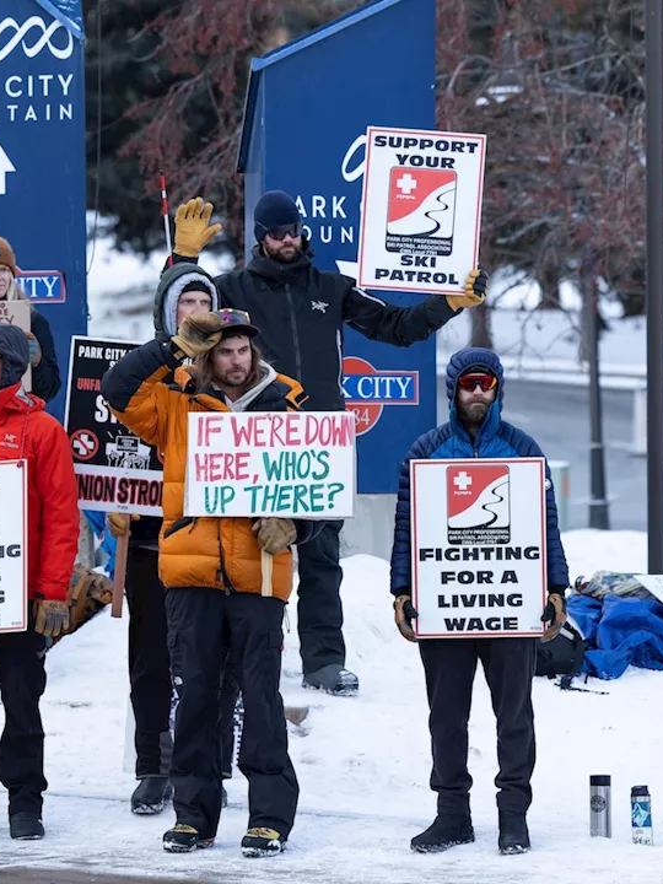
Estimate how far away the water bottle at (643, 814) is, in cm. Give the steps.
Opposite edges: (640, 785), (643, 844)
Real size ≈ 21.9 cm
Size in pixels = √((643 - 640)² + (844 - 785)²) = 59 px
Focal length ≈ 4370 px
Depth = focal length × real size / size in pixels = 4370 × 21.9 / 59 = 1622.1 cm
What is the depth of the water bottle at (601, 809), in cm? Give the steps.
Opposite edges: (600, 774), (600, 837)
Real size ≈ 23.5 cm
Size in pixels = 837 - 774 = 63 px
Depth = focal length × real size / size in pixels = 4370 × 23.5 / 63 = 1630.1 cm
